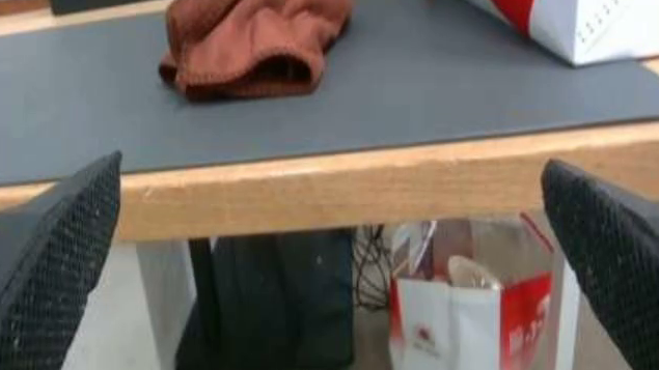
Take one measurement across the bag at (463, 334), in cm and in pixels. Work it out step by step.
Physical size ≈ 27.5 cm
Endpoints: (390, 330), (538, 340)
Apparent size = sqrt((538 - 390)^2 + (340 - 330)^2) = 148 px
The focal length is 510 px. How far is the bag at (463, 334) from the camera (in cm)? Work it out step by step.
Distance = focal length * physical size / apparent size = 510 * 27.5 / 148 = 94.8 cm
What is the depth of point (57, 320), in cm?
8.5
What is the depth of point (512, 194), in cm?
20.7
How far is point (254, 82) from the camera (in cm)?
29.6
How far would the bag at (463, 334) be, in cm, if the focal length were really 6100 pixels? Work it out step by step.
Distance = focal length * physical size / apparent size = 6100 * 27.5 / 148 = 1133.4 cm
